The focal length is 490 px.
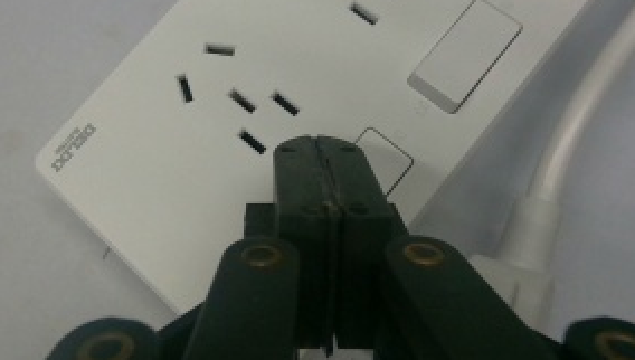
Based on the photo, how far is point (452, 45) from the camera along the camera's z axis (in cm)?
12.1

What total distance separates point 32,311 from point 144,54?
0.083m

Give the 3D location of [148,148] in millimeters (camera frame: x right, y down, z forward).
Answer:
(-43, -8, 121)

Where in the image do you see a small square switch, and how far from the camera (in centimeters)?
(385,155), 11.8 centimeters

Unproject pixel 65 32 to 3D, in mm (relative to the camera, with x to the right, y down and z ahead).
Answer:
(-84, -49, 153)

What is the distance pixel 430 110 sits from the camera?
0.120 meters

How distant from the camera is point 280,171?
0.088 metres

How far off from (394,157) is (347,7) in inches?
1.64

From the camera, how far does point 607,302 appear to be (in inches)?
5.33

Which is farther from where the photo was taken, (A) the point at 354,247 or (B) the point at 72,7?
(B) the point at 72,7

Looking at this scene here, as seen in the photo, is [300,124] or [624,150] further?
[624,150]

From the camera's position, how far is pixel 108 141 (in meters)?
0.121

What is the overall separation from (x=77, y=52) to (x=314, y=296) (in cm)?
12.2

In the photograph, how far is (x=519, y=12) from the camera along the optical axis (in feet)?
0.406

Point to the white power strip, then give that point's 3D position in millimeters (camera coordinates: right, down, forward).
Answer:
[269,50], at (-13, -34, 124)

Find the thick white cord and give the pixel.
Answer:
[582,121]

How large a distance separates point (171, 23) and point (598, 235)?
0.128m

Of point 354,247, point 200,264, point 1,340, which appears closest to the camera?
point 354,247

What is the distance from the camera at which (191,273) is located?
4.53 inches

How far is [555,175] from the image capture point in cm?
12.1
